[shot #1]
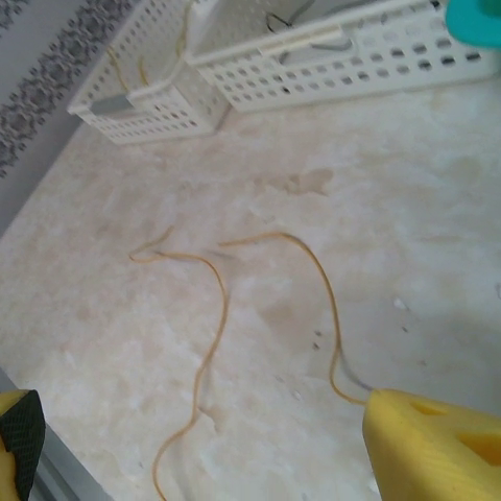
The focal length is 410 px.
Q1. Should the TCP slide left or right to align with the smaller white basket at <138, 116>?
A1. Left.

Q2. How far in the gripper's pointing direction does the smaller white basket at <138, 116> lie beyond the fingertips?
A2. Around 0.416 m.

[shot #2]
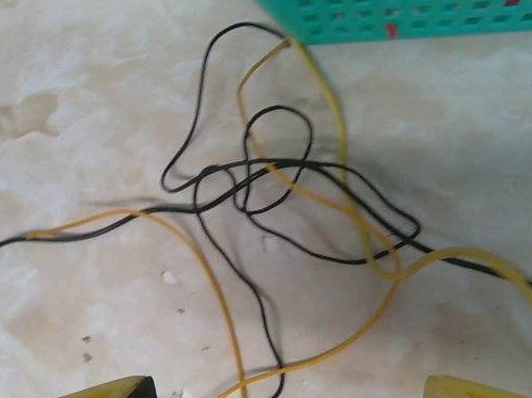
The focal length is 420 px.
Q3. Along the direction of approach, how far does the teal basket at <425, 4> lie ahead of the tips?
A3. Around 0.107 m.

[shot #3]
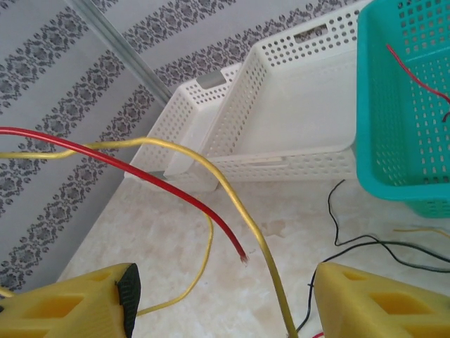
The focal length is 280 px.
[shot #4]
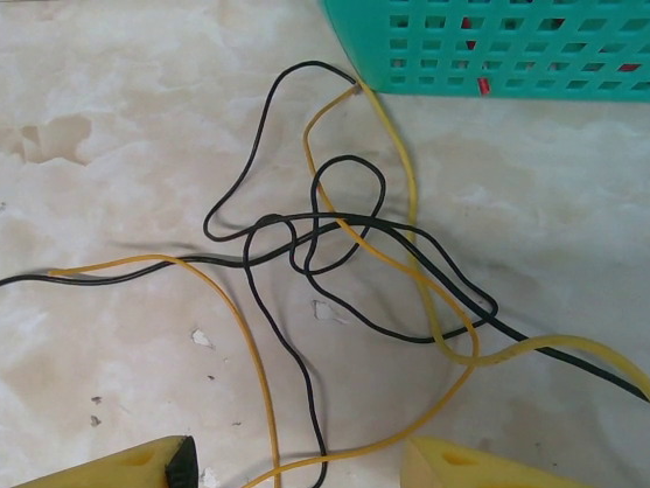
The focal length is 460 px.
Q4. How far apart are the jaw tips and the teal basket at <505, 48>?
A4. Around 0.141 m.

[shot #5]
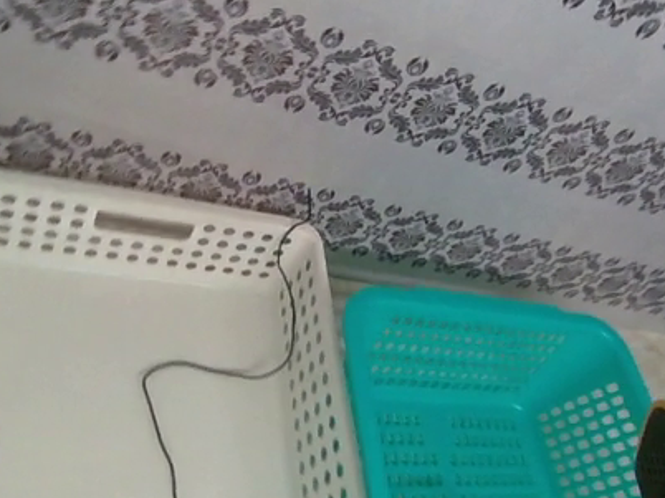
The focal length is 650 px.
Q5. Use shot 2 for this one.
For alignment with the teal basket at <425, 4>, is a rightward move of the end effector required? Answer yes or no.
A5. Yes.

